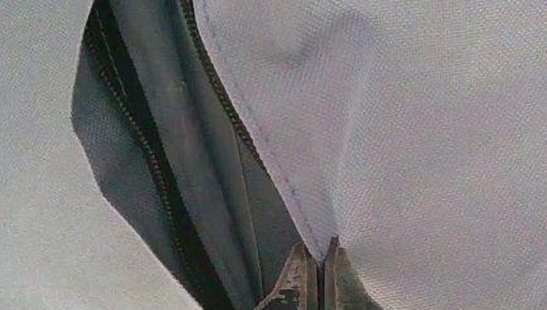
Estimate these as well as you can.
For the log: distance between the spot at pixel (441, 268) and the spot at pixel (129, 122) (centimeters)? 11.1
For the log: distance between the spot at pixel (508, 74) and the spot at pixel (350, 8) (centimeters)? 5.2
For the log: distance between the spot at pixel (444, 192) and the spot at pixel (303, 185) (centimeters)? 4.7
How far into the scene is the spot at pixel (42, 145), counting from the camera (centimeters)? 19.5
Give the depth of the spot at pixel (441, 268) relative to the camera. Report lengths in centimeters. 17.8
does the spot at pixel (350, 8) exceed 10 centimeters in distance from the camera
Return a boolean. True
